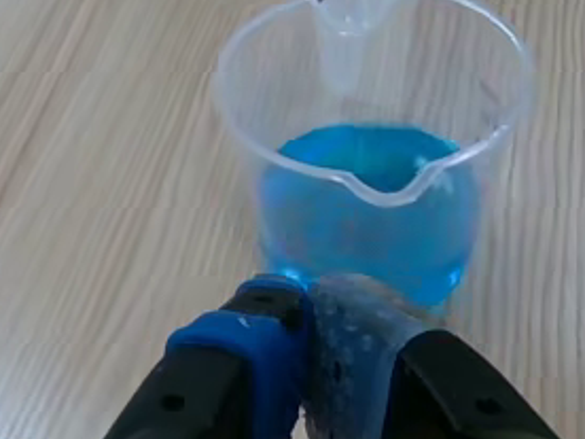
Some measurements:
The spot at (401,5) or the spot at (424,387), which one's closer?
The spot at (424,387)
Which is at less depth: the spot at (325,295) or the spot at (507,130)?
The spot at (325,295)
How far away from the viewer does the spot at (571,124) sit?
14.5 inches
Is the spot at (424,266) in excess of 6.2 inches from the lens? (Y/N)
Y
